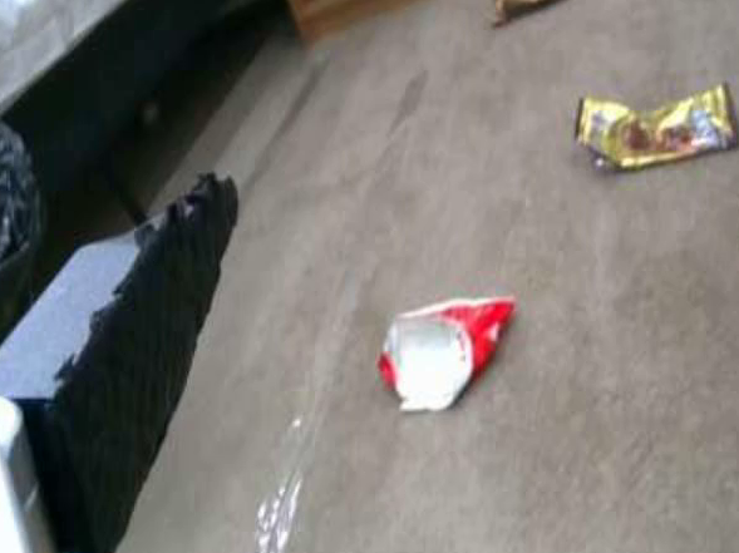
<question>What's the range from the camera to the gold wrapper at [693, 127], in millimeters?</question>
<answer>It's 778 millimeters away.</answer>
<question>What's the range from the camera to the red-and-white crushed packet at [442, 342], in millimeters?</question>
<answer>It's 679 millimeters away.</answer>
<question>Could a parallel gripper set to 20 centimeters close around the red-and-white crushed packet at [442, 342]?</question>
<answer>yes</answer>
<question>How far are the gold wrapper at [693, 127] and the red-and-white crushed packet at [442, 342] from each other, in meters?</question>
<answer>Estimated: 0.387 meters.</answer>
